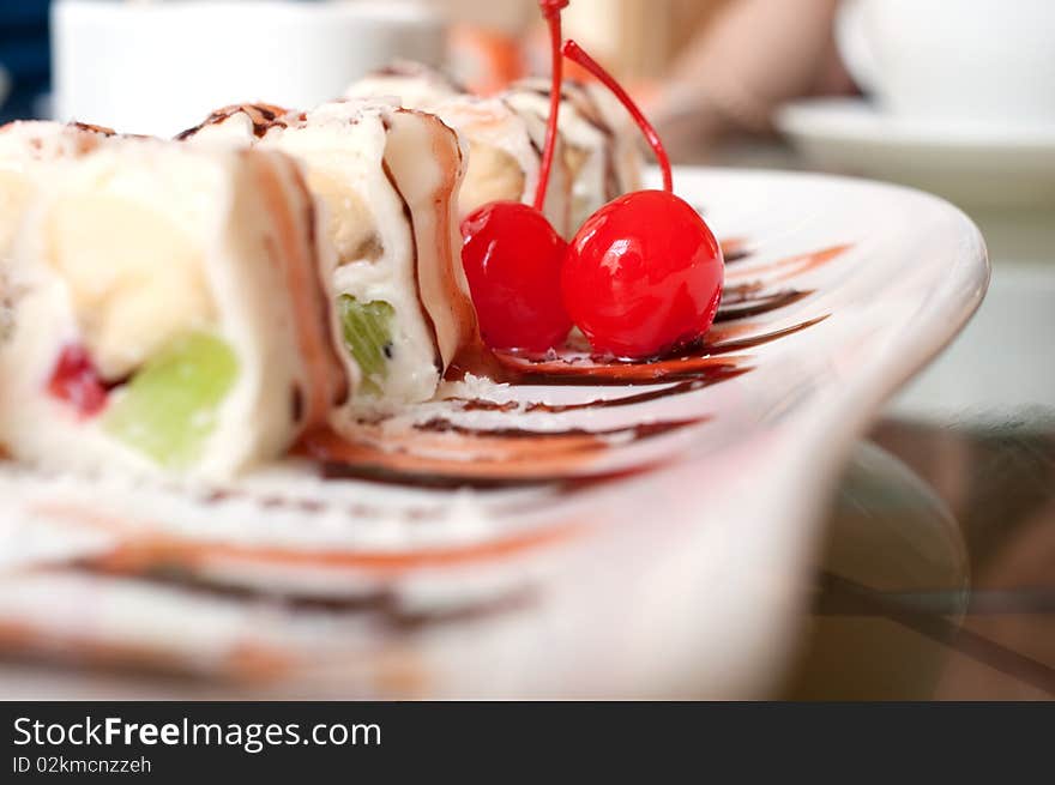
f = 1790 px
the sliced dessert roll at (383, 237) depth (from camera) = 23.6 centimetres
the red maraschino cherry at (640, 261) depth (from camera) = 25.1 centimetres
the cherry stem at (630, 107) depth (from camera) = 28.7 centimetres
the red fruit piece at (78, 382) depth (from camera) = 20.6 centimetres
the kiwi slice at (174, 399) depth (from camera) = 20.2 centimetres
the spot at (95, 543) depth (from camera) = 17.5 centimetres
